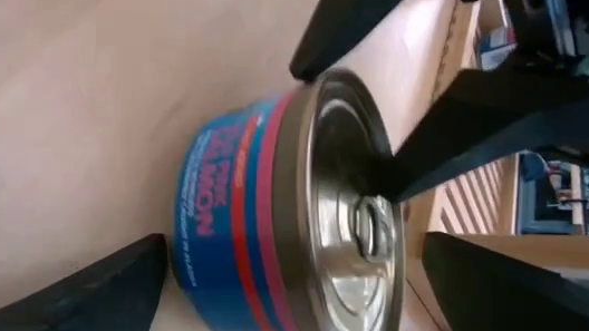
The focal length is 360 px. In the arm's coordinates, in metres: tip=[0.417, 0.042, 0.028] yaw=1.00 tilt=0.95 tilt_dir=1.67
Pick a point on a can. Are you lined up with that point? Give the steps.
Can: at (290, 266)
Where the gripper would land, going straight down: (292, 253)
Offset right in the picture ≈ -0.022 m
Offset up in the picture ≈ -0.003 m
Picture right, in the arm's axes = (cos(yaw), sin(yaw)) = (cos(1.00), sin(1.00)) = (0.540, 0.841)
Picture up, in the arm's axes = (-sin(yaw), cos(yaw)) = (-0.841, 0.540)
Move = offset right × picture right + offset up × picture up = -0.022 × (0.540, 0.841) + (-0.003) × (-0.841, 0.540) = (-0.009, -0.020) m
New position = tip + move = (0.417, 0.042) + (-0.009, -0.020) = (0.408, 0.022) m
Distance to move = √((-0.009)² + (-0.020)²) = 0.022 m
Lined up (within 0.02 m)? 0.022 ≥ 0.02, so no
